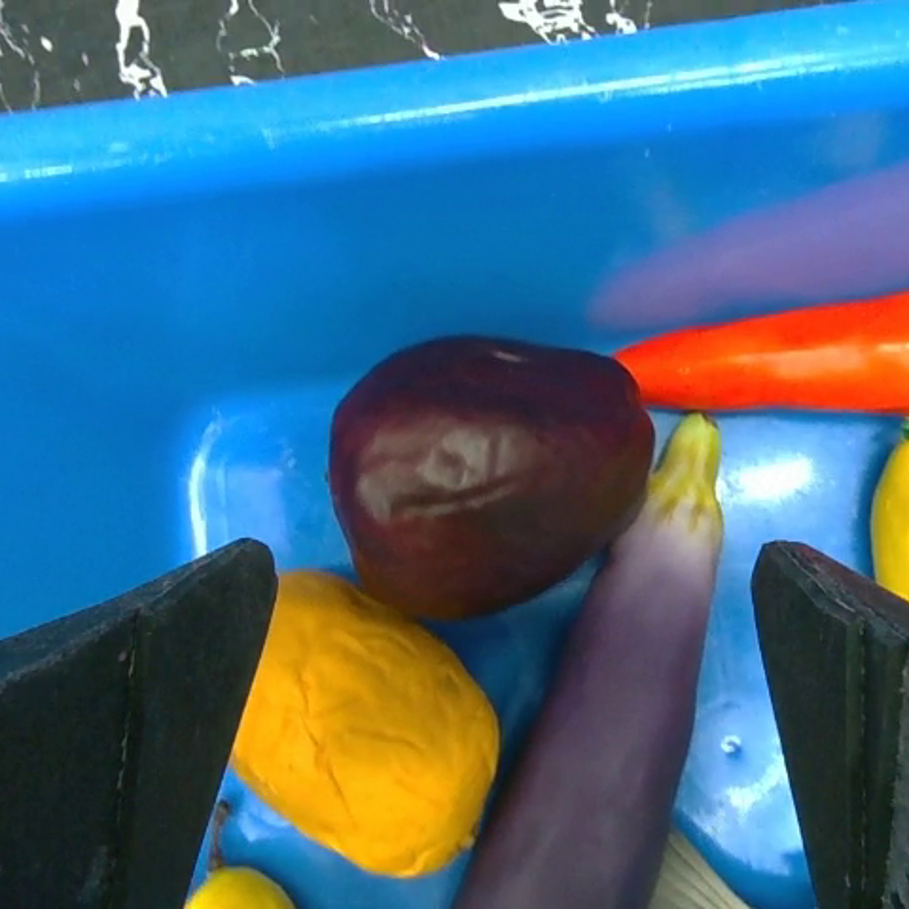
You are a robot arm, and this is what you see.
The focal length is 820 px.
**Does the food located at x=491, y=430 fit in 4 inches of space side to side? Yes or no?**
Yes.

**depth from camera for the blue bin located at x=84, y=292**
~7.0 inches.

